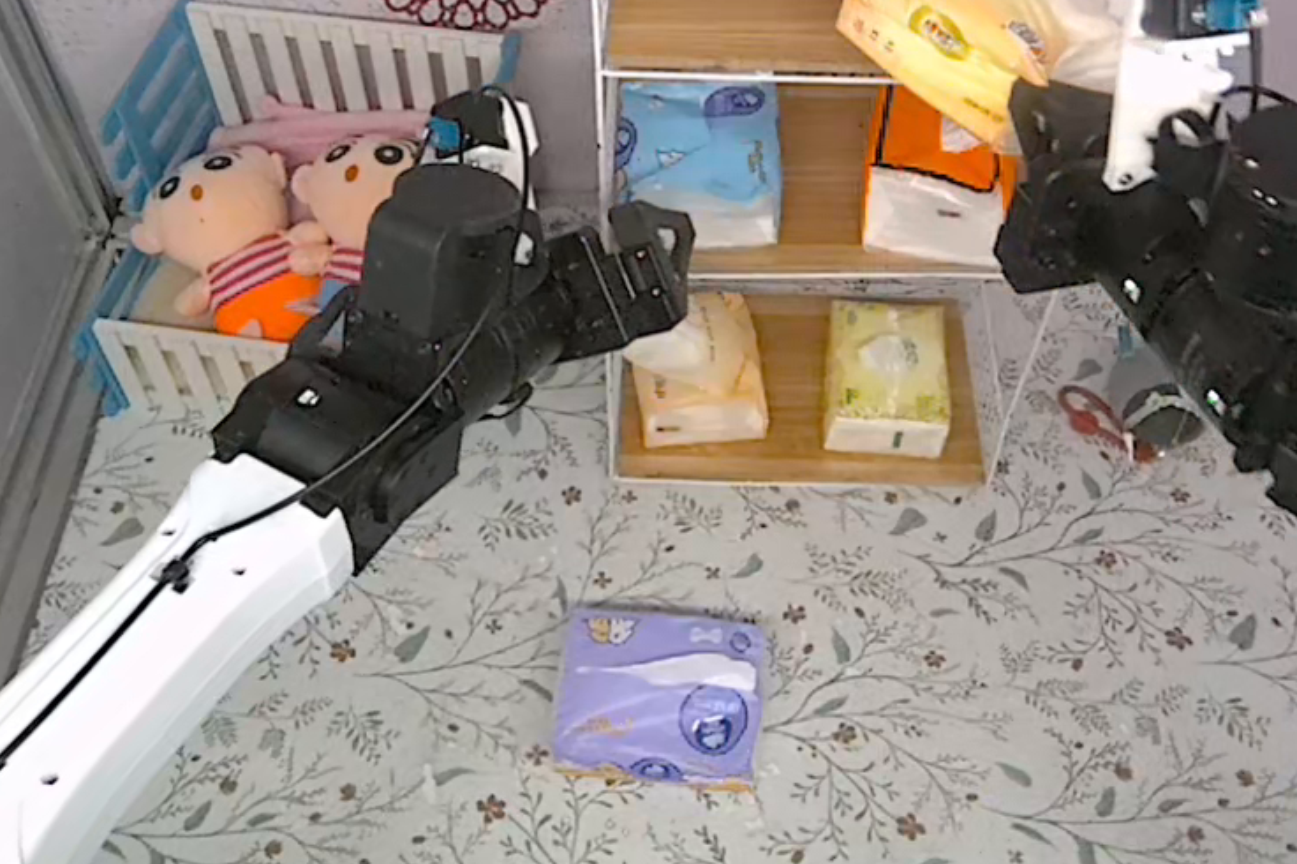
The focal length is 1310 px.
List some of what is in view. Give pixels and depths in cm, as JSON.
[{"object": "orange tissue pack", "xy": [915, 205], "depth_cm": 80.7}, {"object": "yellow tissue pack", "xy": [977, 7], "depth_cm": 61.3}, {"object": "blue white toy crib", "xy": [270, 57], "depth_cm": 112.0}, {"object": "white wire three-tier shelf", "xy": [837, 6], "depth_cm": 67.8}, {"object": "green tissue pack bottom shelf", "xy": [889, 364], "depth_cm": 103.2}, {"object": "beige tissue pack bottom shelf", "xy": [700, 381], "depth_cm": 103.1}]
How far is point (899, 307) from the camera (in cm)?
108.0
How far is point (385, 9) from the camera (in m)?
1.127
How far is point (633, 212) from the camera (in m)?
0.664
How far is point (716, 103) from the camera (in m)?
0.909
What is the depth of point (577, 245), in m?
0.654
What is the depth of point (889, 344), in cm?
103.6
